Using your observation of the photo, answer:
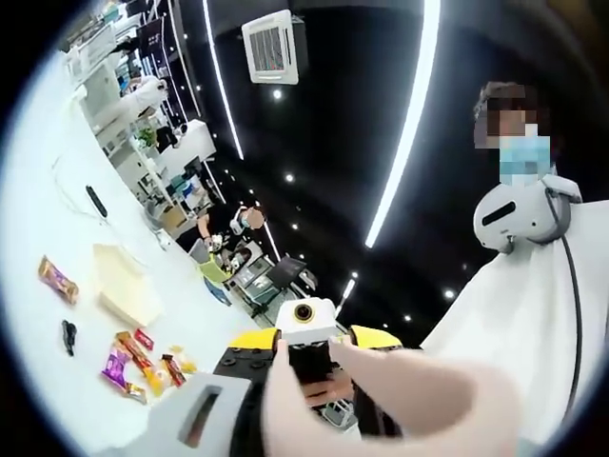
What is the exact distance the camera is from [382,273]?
3.533 m

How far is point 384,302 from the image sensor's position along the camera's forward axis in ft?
13.365

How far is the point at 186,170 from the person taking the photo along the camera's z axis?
124.02 inches

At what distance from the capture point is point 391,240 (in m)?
2.846

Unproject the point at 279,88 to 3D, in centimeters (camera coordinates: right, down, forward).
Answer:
(-43.2, -199.1, 218.5)

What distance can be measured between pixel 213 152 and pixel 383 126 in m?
5.110

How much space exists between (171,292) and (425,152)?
7.261 feet

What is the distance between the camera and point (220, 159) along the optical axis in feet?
17.095

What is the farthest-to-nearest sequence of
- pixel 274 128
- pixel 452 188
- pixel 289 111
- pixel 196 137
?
pixel 196 137 > pixel 274 128 > pixel 289 111 > pixel 452 188

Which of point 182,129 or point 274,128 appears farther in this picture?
point 182,129

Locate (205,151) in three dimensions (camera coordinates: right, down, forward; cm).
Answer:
(-303.3, -236.5, 483.7)

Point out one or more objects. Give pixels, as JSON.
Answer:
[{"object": "white table", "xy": [38, 189]}, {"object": "snack packets", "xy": [135, 349]}, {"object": "cream container", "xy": [122, 288]}]

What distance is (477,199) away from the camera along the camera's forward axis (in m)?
1.506

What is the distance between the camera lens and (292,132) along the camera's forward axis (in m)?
2.683

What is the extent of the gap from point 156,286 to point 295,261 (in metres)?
1.785

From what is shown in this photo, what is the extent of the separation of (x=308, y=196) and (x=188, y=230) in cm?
233.7

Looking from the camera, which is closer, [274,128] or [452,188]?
[452,188]

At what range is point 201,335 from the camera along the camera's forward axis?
51.3 centimetres
